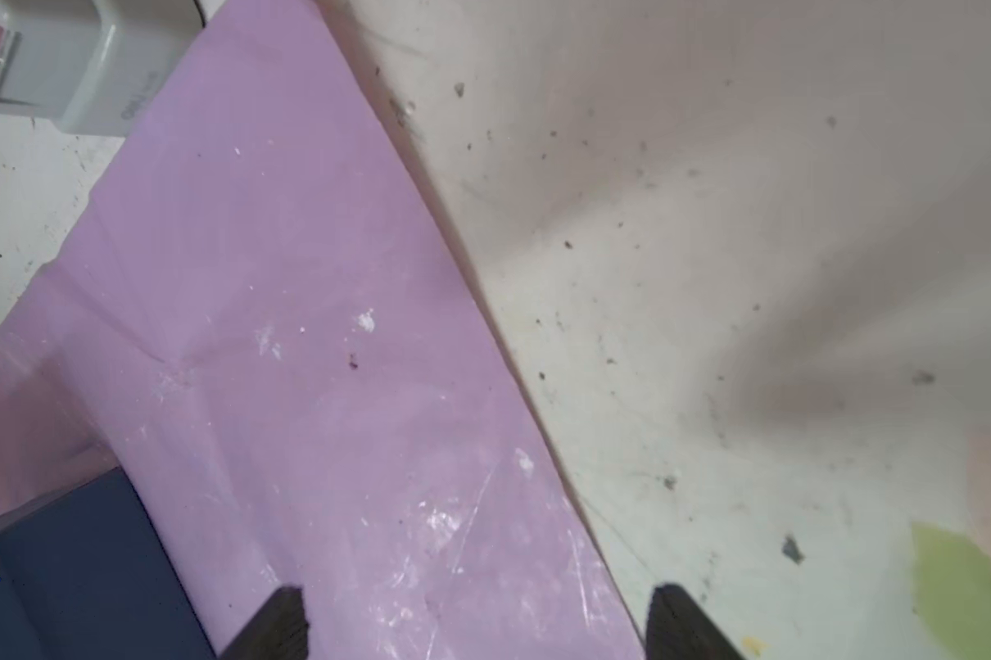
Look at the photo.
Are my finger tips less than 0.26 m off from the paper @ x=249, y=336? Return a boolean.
true
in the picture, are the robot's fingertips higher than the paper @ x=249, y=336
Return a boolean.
false
